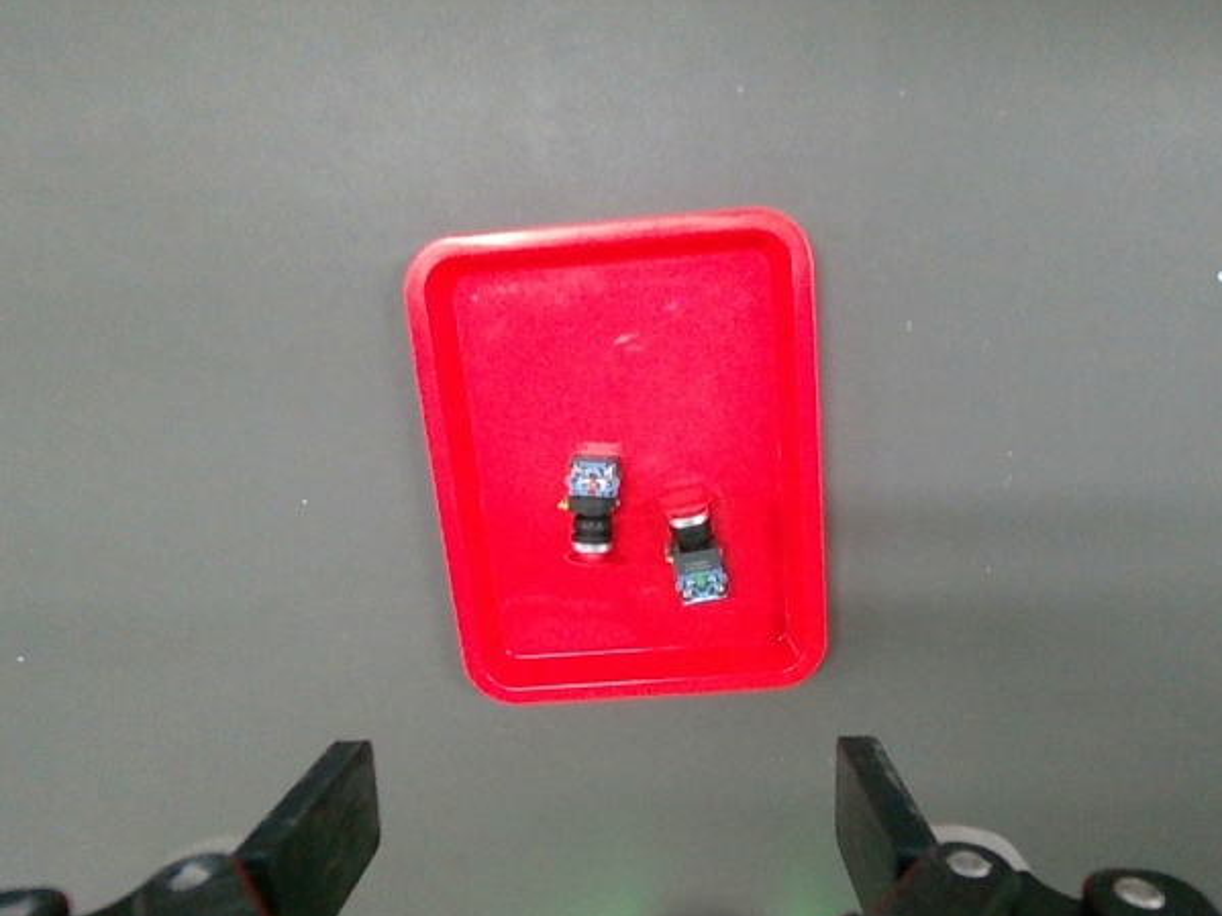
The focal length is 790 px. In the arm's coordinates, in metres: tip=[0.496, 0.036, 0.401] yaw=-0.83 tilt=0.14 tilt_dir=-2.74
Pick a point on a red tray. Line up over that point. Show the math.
Red tray: at (655, 339)
Going straight down, the gripper lands at: (671, 453)
Error right in the picture ≈ -0.009 m
Error up in the picture ≈ 0.079 m
Picture right, in the arm's axes = (cos(yaw), sin(yaw)) = (cos(-0.83), sin(-0.83)) = (0.675, -0.738)
Picture up, in the arm's axes = (-sin(yaw), cos(yaw)) = (0.738, 0.675)
Move = error right × picture right + error up × picture up = -0.009 × (0.675, -0.738) + 0.079 × (0.738, 0.675) = (0.052, 0.060) m
New position = tip + move = (0.496, 0.036) + (0.052, 0.060) = (0.548, 0.096) m
Length of the move = √(0.052² + 0.060²) = 0.079 m
Already lined up (within 0.02 m)? 0.079 ≥ 0.02, so no
